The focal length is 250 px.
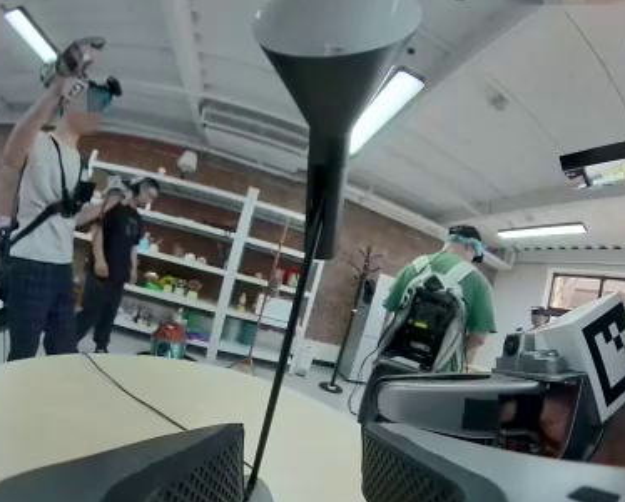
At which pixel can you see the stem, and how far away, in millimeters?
[273, 399], 268 millimeters

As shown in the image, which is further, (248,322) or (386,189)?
(386,189)

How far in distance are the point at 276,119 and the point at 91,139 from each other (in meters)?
2.773

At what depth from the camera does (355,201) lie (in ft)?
12.197

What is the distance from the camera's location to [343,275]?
3.662m

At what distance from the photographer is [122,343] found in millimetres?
2098

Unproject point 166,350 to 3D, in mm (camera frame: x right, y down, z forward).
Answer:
(-1255, 811, 1828)

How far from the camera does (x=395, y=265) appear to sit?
391.7 centimetres

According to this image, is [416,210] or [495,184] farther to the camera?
[416,210]

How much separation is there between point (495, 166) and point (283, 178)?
2611 millimetres

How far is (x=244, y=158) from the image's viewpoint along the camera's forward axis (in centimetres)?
335.3

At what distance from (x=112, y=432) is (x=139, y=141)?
12.980 ft

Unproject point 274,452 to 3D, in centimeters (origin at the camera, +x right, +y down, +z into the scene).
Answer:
(-7.0, 38.5, 38.3)

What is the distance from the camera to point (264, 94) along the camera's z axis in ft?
8.157

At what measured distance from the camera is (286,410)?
0.567 meters

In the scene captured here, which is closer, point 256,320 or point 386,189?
point 256,320

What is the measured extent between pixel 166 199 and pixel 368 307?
9.828 ft

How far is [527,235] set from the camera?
8.934 ft
